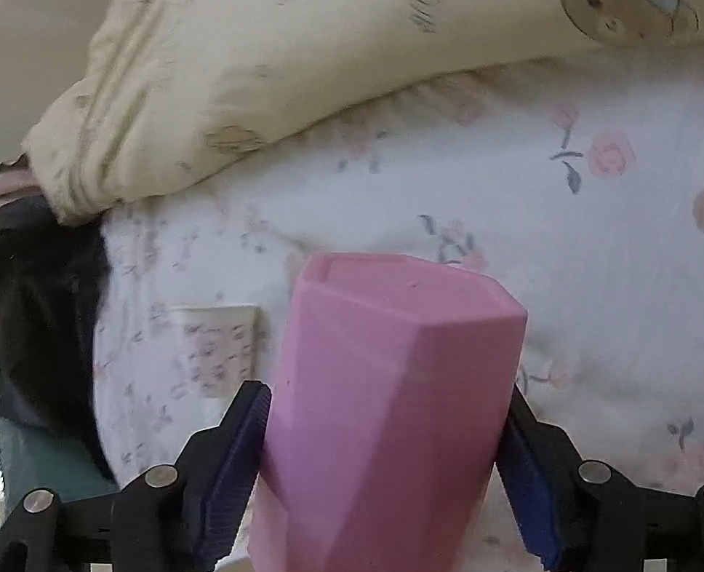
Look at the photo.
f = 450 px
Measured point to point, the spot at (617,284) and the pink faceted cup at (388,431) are 127 mm apart.
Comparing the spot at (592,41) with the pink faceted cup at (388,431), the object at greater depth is the spot at (592,41).
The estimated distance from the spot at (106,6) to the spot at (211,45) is 1201 mm.
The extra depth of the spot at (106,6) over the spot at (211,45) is 740 mm.
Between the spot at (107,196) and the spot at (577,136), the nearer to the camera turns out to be the spot at (577,136).
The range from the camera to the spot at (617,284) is 156 mm.
